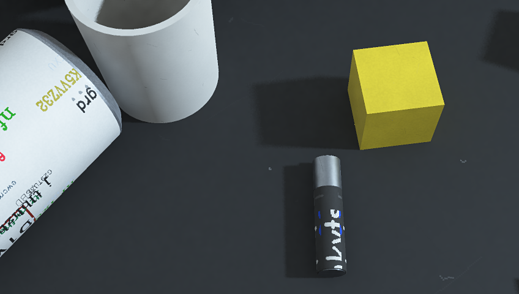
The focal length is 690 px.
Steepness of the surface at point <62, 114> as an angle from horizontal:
49°
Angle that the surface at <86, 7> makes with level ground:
88°
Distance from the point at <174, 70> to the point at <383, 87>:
3.0 inches
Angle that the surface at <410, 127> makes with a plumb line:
0°
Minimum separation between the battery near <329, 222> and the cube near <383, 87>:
0.4 inches
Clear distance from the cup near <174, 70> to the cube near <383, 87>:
2.1 inches
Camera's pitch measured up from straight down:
28°
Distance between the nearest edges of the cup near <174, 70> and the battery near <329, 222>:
2.0 inches
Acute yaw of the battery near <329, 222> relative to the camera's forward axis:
4°
